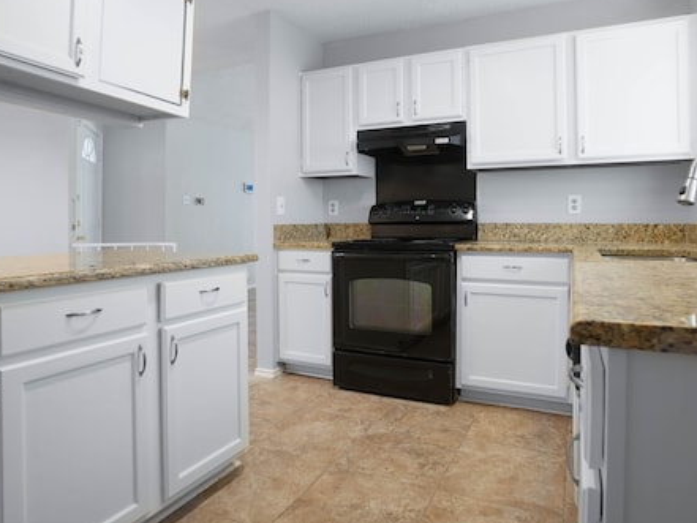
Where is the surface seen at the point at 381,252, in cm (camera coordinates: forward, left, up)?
(266, -20, 6)

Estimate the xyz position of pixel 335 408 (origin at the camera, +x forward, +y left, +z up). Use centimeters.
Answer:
(258, 6, -78)

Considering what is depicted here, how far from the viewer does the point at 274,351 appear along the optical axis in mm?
3137

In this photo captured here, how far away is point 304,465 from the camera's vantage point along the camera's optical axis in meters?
1.98

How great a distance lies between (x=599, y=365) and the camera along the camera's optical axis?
621 millimetres

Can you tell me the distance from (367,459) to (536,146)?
6.22 feet

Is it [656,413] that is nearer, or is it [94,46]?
[656,413]

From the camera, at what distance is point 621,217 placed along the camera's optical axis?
2.71 metres

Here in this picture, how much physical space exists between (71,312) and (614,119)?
8.56 ft

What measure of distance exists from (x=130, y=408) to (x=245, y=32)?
287cm

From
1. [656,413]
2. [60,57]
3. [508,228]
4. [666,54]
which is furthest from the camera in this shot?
[508,228]

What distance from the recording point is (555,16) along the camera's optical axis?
2.78 m

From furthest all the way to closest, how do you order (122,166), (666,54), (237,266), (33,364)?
(122,166), (666,54), (237,266), (33,364)

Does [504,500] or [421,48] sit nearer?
[504,500]

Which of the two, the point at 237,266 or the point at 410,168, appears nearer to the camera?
the point at 237,266

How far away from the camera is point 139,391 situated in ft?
4.81

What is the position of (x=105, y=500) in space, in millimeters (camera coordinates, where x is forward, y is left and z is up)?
(1380, 657, -648)

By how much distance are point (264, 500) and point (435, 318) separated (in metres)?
1.25

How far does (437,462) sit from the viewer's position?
1956 millimetres

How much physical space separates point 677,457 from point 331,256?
2.42m

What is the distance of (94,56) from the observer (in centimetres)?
161

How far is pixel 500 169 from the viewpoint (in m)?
2.94

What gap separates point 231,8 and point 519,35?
1.84m
